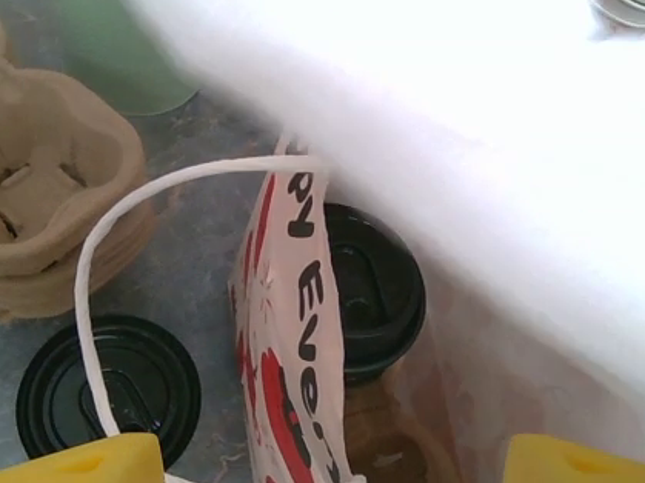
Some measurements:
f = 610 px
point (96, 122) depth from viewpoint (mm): 317
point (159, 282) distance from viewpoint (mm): 404
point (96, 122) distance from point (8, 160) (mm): 60
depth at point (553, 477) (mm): 76
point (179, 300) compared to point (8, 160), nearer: point (8, 160)
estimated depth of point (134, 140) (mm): 313
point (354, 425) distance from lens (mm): 341
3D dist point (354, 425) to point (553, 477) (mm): 276
